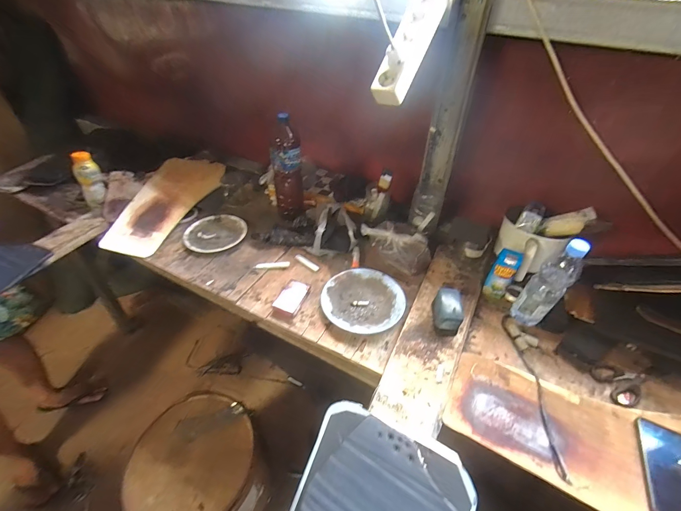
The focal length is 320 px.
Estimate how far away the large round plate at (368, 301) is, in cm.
76.9
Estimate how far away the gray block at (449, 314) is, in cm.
71.4
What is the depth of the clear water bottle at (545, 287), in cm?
66.9
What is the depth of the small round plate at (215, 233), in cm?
95.3
